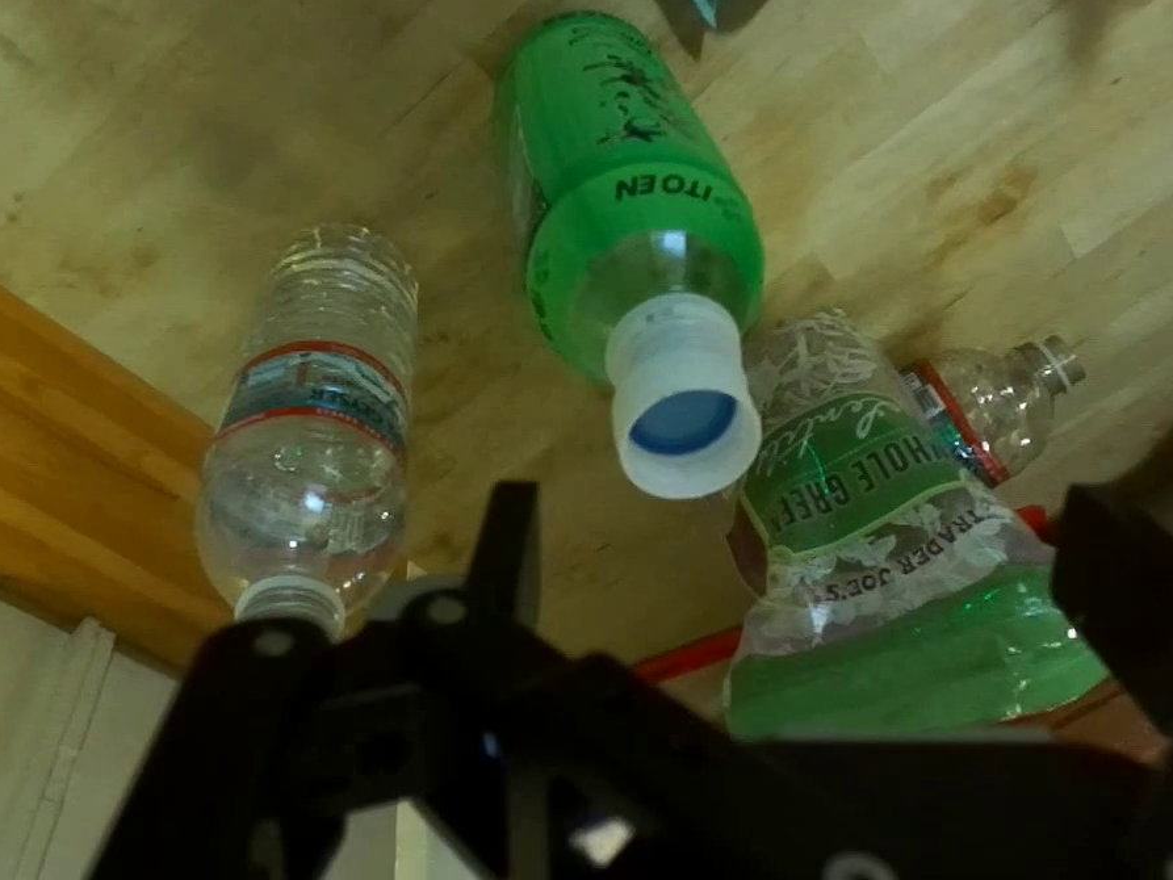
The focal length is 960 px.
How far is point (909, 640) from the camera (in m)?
0.304
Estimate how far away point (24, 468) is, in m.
1.497
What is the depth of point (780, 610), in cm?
33.7
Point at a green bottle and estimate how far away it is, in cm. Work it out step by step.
Position in the image: (637, 231)
Edge pixels: (526, 291), (750, 216)
Size in pixels = sqrt((750 - 526)^2 + (291 - 216)^2) = 236 px
Physical size: about 6.0 cm
Depth = focal length * physical size / size in pixels = 960 * 6.0 / 236 = 24.4 cm
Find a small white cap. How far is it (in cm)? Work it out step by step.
Position in the image: (685, 411)
Edge pixels: (656, 297), (703, 496)
Size in pixels = sqrt((703 - 656)^2 + (496 - 297)^2) = 204 px
Physical size: about 4.6 cm
Depth = focal length * physical size / size in pixels = 960 * 4.6 / 204 = 21.6 cm
